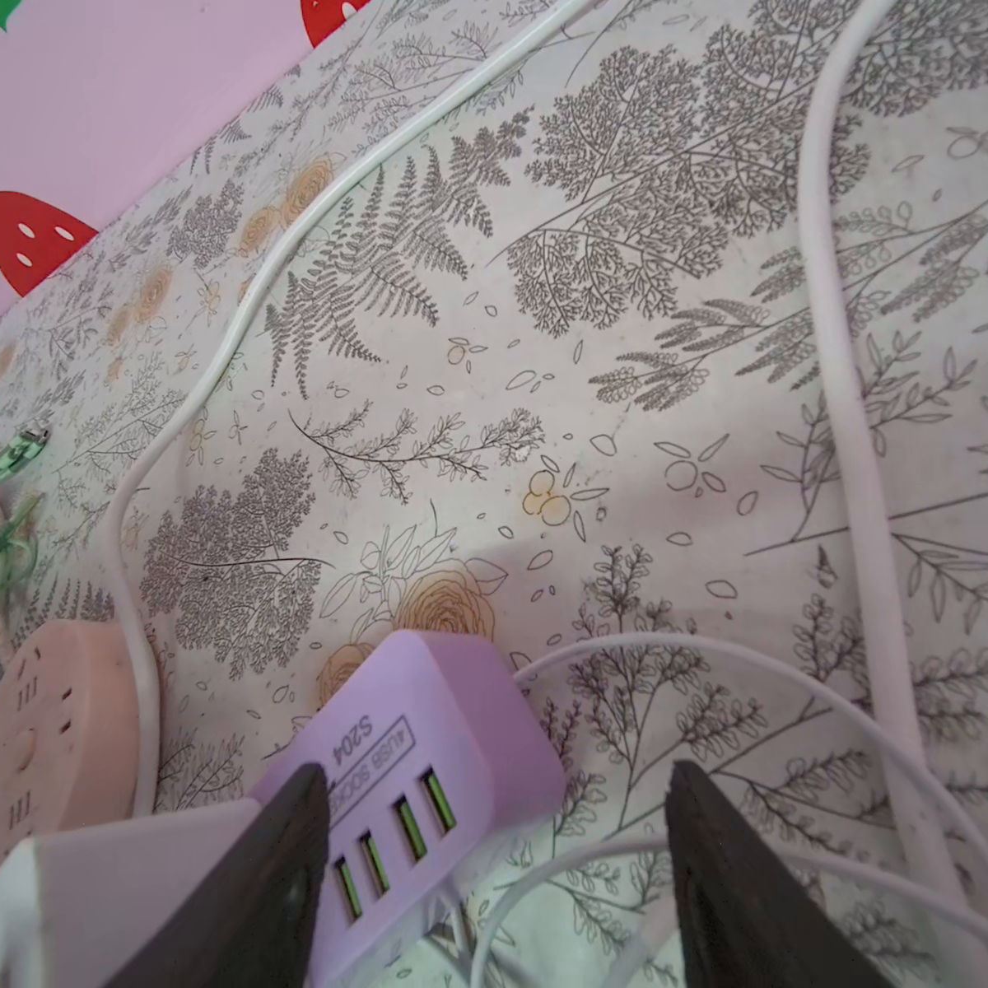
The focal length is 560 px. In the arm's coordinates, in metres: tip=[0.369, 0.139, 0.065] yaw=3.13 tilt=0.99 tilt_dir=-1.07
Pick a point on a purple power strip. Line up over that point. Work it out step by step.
Purple power strip: pixel (438, 759)
Where the gripper would land: (623, 765)
Error right in the image ≈ -0.027 m
Error up in the image ≈ 0.004 m
Image right, in the arm's axes = (cos(yaw), sin(yaw)) = (cos(3.13), sin(3.13)) = (-1.000, 0.012)
Image up, in the arm's axes = (-sin(yaw), cos(yaw)) = (-0.012, -1.000)
Move = error right × image right + error up × image up = -0.027 × (-1.000, 0.012) + 0.004 × (-0.012, -1.000) = (0.027, -0.004) m
New position = tip + move = (0.369, 0.139) + (0.027, -0.004) = (0.396, 0.135) m
Length of the move = √(0.027² + (-0.004)²) = 0.027 m
Lined up to begin with (within 0.02 m)? 0.027 ≥ 0.02, so no
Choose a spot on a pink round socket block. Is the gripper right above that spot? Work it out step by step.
Pink round socket block: pixel (54, 763)
Where the gripper would land: (623, 765)
Error right in the image ≈ -0.215 m
Error up in the image ≈ -0.006 m
Image right, in the arm's axes = (cos(yaw), sin(yaw)) = (cos(3.13), sin(3.13)) = (-1.000, 0.012)
Image up, in the arm's axes = (-sin(yaw), cos(yaw)) = (-0.012, -1.000)
Move = error right × image right + error up × image up = -0.215 × (-1.000, 0.012) + (-0.006) × (-0.012, -1.000) = (0.215, 0.003) m
New position = tip + move = (0.369, 0.139) + (0.215, 0.003) = (0.584, 0.142) m
Length of the move = √(0.215² + 0.003²) = 0.215 m
Lined up (within 0.02 m)? 0.215 ≥ 0.02, so no
